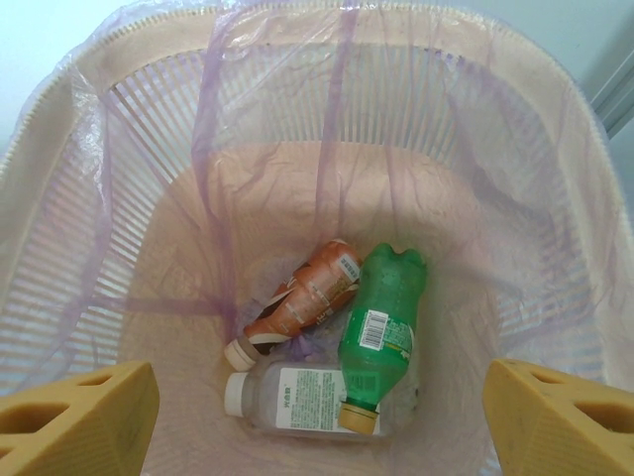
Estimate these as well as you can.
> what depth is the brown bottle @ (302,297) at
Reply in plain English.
Maybe 38.5 centimetres.
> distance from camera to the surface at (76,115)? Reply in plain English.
Its depth is about 18.9 centimetres.
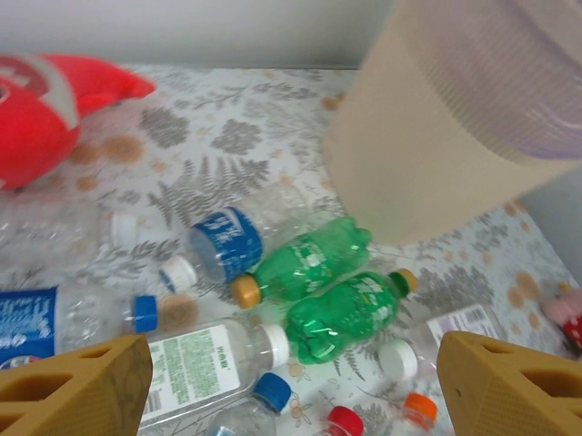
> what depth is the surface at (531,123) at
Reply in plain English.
Maybe 26.6 centimetres.
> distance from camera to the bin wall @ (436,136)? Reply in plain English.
Its depth is about 32.1 centimetres.
